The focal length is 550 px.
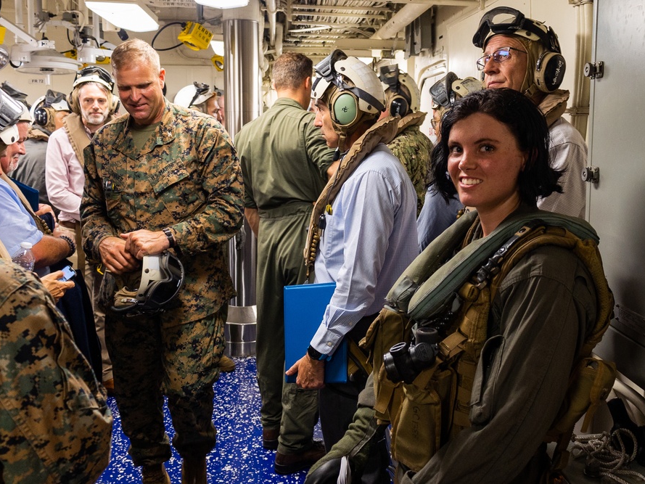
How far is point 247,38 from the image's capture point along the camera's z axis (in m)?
4.21

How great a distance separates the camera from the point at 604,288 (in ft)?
4.24

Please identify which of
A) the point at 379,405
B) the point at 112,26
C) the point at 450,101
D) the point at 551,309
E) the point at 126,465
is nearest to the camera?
the point at 551,309

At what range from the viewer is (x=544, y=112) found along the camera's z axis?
2.10m

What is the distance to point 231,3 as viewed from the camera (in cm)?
354

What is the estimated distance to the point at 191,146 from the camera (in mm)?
2460

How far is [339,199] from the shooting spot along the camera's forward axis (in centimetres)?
213

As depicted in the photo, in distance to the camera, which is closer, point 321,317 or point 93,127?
point 321,317

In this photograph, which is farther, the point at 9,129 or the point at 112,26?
the point at 112,26

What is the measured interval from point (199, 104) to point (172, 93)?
15.5 ft

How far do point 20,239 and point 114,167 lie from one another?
1.74 feet

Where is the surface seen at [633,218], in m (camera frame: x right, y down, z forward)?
(0.89, -0.07, 1.62)

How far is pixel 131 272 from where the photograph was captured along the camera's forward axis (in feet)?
7.83

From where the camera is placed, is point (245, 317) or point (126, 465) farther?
point (245, 317)

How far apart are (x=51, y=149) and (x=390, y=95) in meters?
2.46

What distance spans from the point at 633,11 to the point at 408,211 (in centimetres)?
95

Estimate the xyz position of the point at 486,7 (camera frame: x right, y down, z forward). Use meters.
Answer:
(1.50, -2.15, 5.13)

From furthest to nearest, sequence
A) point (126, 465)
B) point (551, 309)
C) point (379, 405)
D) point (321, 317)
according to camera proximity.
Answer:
point (126, 465)
point (321, 317)
point (379, 405)
point (551, 309)

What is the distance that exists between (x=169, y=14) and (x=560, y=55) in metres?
8.16

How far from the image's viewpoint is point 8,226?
7.91 feet

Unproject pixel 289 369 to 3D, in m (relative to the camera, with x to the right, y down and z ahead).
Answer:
(-0.13, 0.50, 2.16)

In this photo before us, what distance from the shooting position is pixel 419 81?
713 cm

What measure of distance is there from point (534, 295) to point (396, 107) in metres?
2.46
